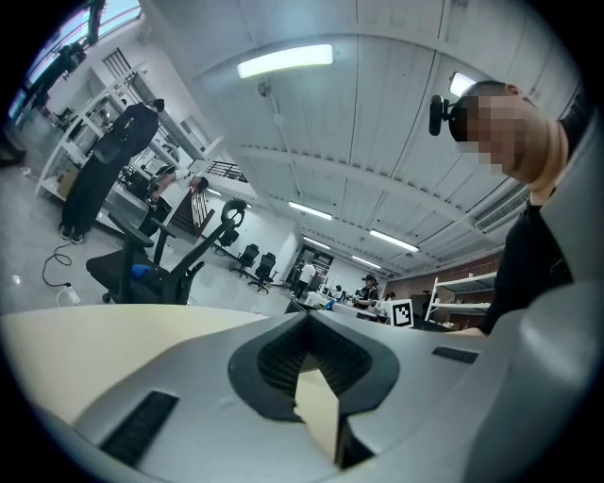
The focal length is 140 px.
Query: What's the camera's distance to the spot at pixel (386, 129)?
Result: 137.3 centimeters
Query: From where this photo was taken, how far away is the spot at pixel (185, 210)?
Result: 489.0 centimeters
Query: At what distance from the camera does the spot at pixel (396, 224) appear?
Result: 302.4 centimeters
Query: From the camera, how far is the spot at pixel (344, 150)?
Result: 199.2 centimeters
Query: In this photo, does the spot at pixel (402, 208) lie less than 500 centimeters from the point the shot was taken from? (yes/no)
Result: yes
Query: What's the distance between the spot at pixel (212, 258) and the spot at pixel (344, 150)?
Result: 485.3 centimeters
